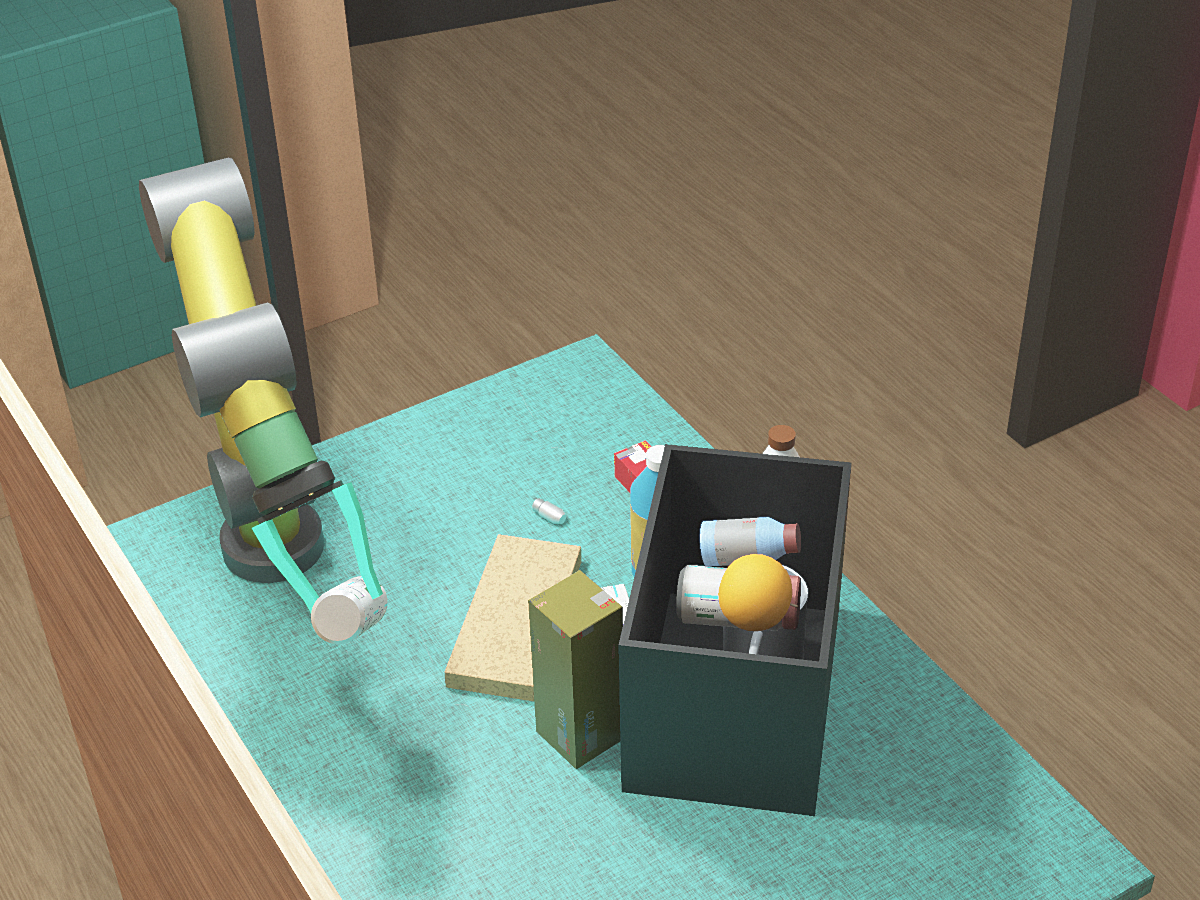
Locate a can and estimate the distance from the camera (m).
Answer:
(347, 611), 1.887 m

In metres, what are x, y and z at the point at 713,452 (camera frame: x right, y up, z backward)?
(0.121, -0.003, -2.097)

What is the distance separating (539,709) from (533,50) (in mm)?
3141

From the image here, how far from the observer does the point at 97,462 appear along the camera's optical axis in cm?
376.3

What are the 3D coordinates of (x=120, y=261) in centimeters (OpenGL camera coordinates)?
(-93.4, 36.7, -382.5)

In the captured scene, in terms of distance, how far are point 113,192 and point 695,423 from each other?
1196 mm

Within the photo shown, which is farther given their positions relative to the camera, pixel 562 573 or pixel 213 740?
pixel 562 573

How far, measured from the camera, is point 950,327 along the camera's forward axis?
403.2cm

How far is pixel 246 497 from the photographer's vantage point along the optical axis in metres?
2.19

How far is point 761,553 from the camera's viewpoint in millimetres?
2018

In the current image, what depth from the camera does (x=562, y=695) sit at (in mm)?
1999

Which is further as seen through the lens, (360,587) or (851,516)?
(851,516)

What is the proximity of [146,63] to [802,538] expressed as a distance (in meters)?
1.98

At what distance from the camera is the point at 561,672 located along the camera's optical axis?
1.98 meters

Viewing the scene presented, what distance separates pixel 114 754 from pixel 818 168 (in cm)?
267.2

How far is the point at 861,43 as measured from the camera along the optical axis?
16.154 feet

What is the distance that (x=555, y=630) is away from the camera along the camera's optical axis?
1.94m

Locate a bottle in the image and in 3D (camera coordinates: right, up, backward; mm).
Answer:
[747,539], at (152, -92, -2018)
